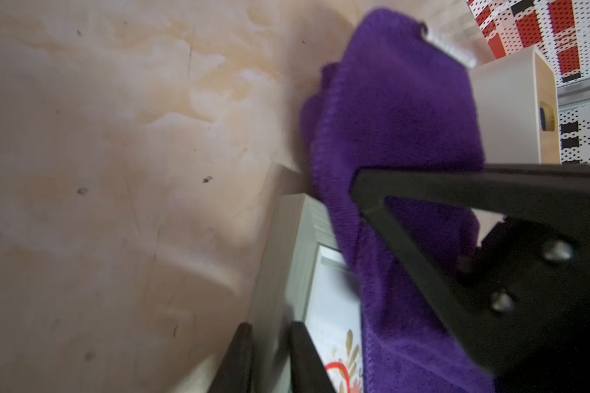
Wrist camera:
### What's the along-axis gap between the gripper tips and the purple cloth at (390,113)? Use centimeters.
4.1

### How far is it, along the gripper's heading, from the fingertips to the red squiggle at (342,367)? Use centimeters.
1.5

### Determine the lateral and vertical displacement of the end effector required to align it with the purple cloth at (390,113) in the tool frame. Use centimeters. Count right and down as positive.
[+5.2, -7.6]

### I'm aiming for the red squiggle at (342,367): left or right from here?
right

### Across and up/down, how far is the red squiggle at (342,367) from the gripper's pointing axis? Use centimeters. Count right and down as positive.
[+4.3, +4.9]

